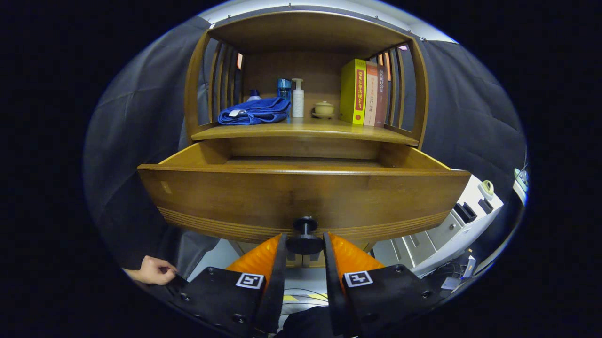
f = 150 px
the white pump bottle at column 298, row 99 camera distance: 0.519 metres
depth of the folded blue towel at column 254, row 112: 0.348 metres
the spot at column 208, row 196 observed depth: 0.140 metres
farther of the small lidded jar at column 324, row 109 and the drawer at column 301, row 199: The small lidded jar
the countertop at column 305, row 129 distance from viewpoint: 0.301 metres
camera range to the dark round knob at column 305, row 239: 0.121 metres
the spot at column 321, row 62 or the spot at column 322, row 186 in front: The spot at column 322, row 186
